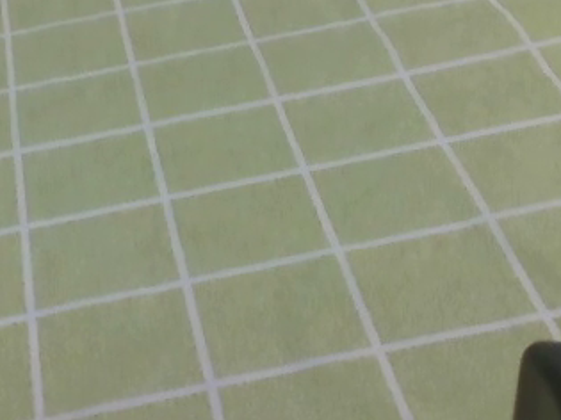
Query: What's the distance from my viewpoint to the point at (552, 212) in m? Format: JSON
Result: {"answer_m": 0.361}
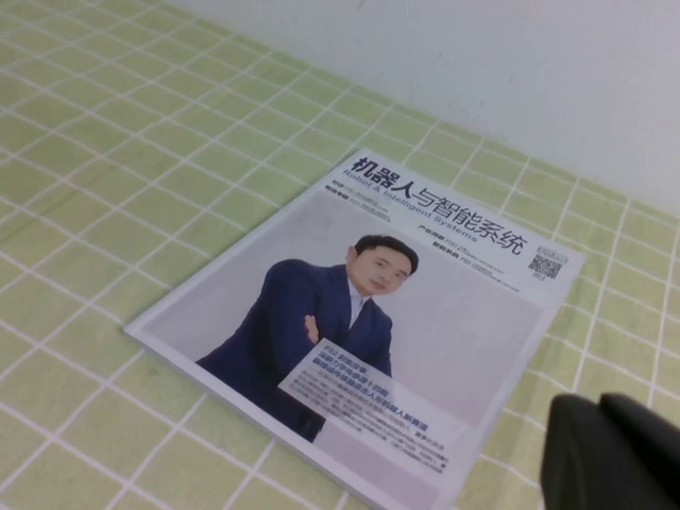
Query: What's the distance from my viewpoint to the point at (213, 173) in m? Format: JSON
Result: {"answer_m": 0.513}
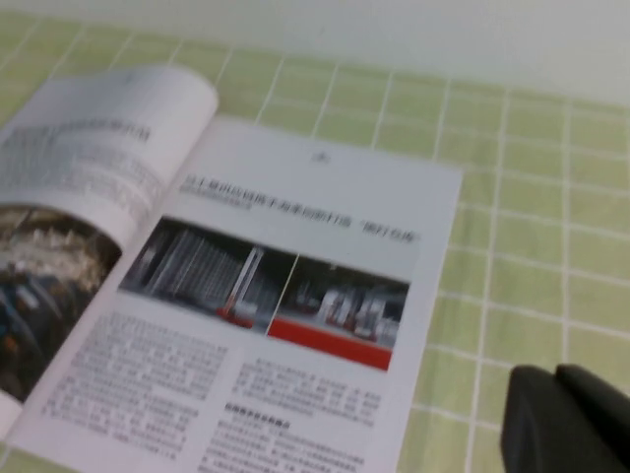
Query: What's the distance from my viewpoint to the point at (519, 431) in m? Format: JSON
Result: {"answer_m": 0.109}
